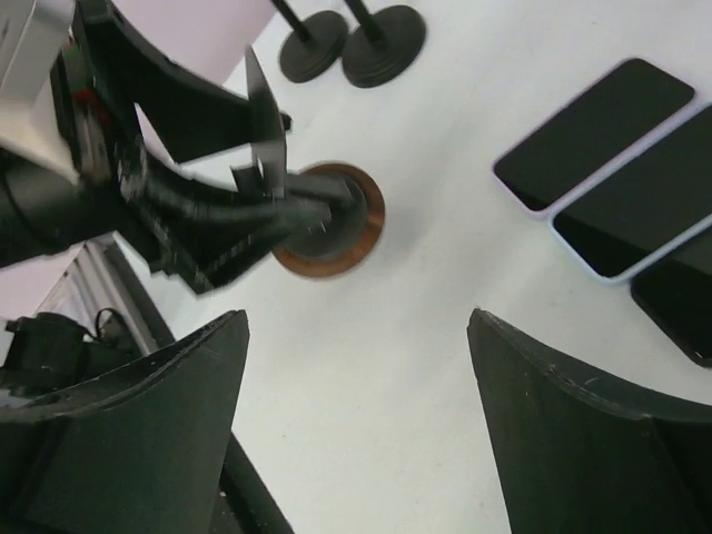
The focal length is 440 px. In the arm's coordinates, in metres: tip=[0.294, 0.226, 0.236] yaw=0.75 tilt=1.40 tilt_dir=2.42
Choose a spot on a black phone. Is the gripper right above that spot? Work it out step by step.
Black phone: at (634, 99)
Going straight down, the gripper lands at: (508, 413)
Error right in the image ~ 0.140 m
Error up in the image ~ 0.225 m
Image right, in the arm's axes = (cos(yaw), sin(yaw)) = (cos(0.75), sin(0.75)) = (0.732, 0.682)
Image up, in the arm's axes = (-sin(yaw), cos(yaw)) = (-0.682, 0.732)
Move = error right * image right + error up * image up = 0.140 * (0.732, 0.682) + 0.225 * (-0.682, 0.732) = (-0.051, 0.260) m
Goal = tip + move = (0.294, 0.226) + (-0.051, 0.260) = (0.243, 0.486) m
Length of the move = sqrt((-0.051)**2 + 0.260**2) = 0.265 m
Lined up (within 0.02 m)? 0.265 >= 0.02, so no
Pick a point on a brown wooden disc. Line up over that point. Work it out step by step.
Brown wooden disc: at (313, 269)
Going straight down, the gripper lands at: (508, 413)
Error right in the image ~ -0.100 m
Error up in the image ~ 0.093 m
Image right, in the arm's axes = (cos(yaw), sin(yaw)) = (cos(0.75), sin(0.75)) = (0.732, 0.682)
Image up, in the arm's axes = (-sin(yaw), cos(yaw)) = (-0.682, 0.732)
Move = error right * image right + error up * image up = -0.100 * (0.732, 0.682) + 0.093 * (-0.682, 0.732) = (-0.137, 0.000) m
Goal = tip + move = (0.294, 0.226) + (-0.137, 0.000) = (0.157, 0.226) m
Length of the move = sqrt((-0.137)**2 + 0.000**2) = 0.137 m
Lined up already (within 0.02 m)? 0.137 >= 0.02, so no
